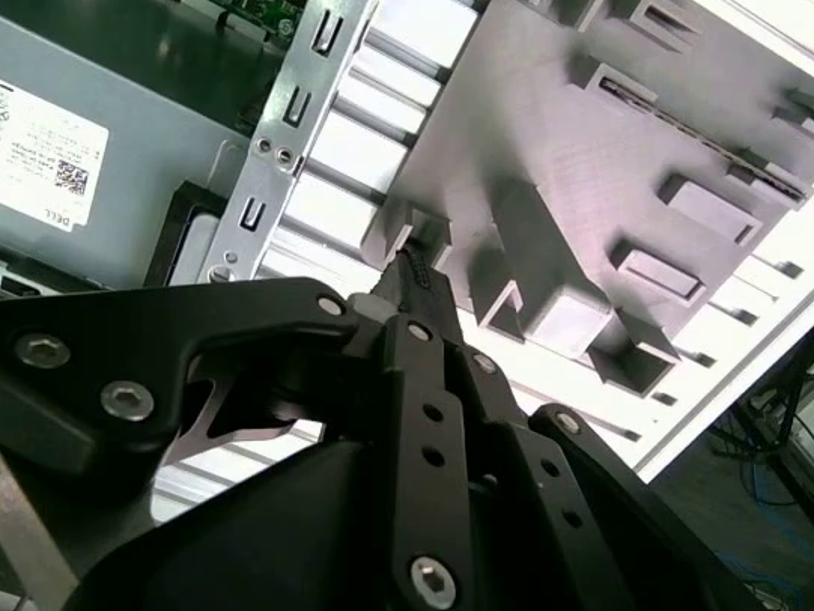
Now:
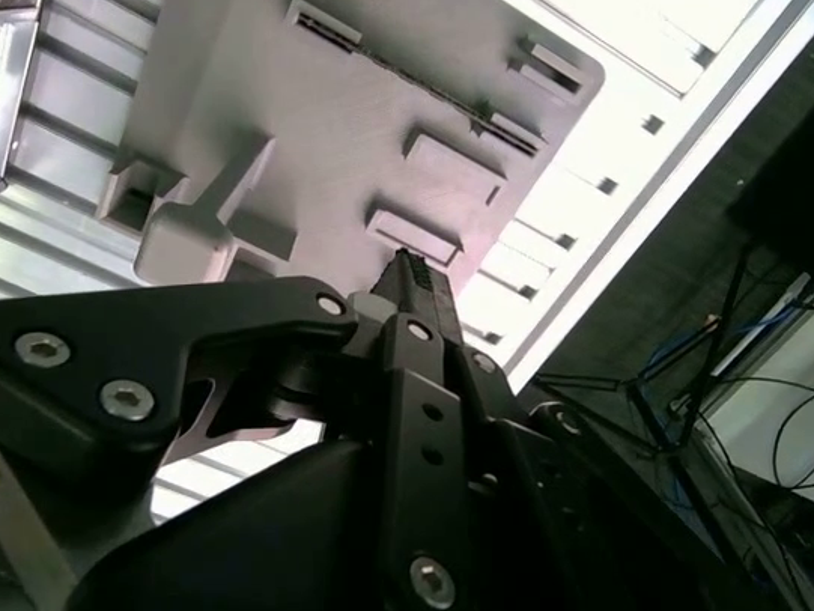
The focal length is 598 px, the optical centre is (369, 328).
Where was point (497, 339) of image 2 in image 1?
[710, 362]
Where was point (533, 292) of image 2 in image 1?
[753, 319]
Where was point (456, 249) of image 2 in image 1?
[698, 283]
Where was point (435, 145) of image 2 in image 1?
[698, 190]
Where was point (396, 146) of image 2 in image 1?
[655, 191]
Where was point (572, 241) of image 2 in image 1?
[799, 271]
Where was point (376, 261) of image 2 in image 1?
[615, 294]
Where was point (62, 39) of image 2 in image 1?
[354, 102]
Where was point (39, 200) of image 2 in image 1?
[305, 246]
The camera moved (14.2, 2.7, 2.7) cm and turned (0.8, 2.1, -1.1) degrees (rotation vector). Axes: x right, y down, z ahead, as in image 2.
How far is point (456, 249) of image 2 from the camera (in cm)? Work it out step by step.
Match in image 1: (698, 283)
Lens distortion: small
With the camera's turn undone = (698, 283) rotated by (-0.8, -2.1, 1.1) degrees = (670, 298)
Parallax in x = 670 − 456 = 214 px
Pixels from centre = 670 − 369 = 301 px
Depth = (focal length × move right − pixels from centre × move ahead) ÷ parallax = (598 × 14.2 − 301 × 2.7) ÷ 214 = (8491.6 − 812.7) ÷ 214 = 7678.9 ÷ 214 = 35.9 cm
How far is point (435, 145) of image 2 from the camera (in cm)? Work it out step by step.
Match in image 1: (698, 190)
Lens distortion: small
With the camera's turn undone = (698, 190) rotated by (-0.8, -2.1, 1.1) degrees = (671, 207)
Parallax in x = 671 − 435 = 236 px
Pixels from centre = 671 − 369 = 302 px
Depth = (focal length × move right − pixels from centre × move ahead) ÷ parallax = (598 × 14.2 − 302 × 2.7) ÷ 236 = (8491.6 − 815.4) ÷ 236 = 7676.2 ÷ 236 = 32.5 cm
